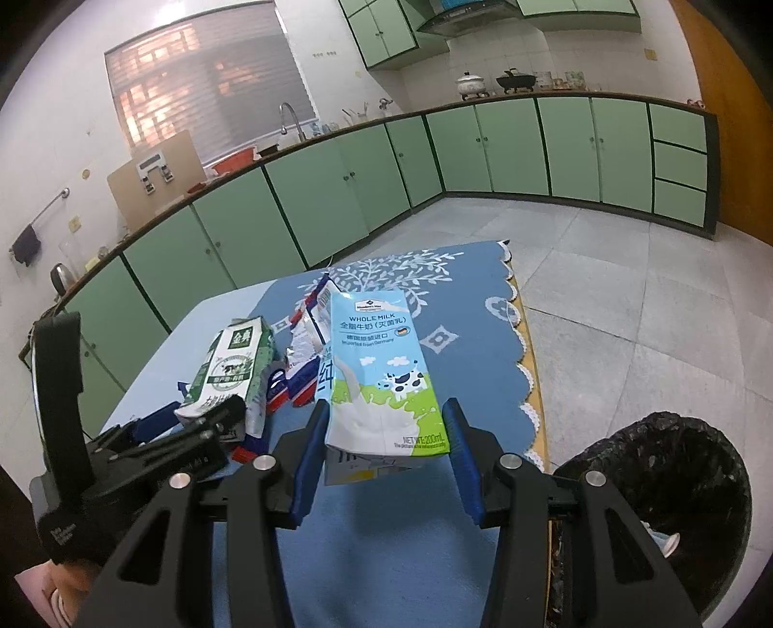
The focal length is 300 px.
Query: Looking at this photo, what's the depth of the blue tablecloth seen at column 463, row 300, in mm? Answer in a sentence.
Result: In this image, the depth of the blue tablecloth seen at column 463, row 300 is roughly 262 mm.
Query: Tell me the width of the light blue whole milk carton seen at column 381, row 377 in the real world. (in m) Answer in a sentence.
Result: The light blue whole milk carton seen at column 381, row 377 measures 0.052 m across.
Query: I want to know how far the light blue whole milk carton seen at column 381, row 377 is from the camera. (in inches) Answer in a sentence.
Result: Looking through the camera, the light blue whole milk carton seen at column 381, row 377 is about 5.3 in away.
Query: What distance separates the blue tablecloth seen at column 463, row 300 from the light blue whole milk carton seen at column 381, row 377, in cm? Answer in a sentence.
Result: The real-world distance between the blue tablecloth seen at column 463, row 300 and the light blue whole milk carton seen at column 381, row 377 is approximately 15.3 cm.
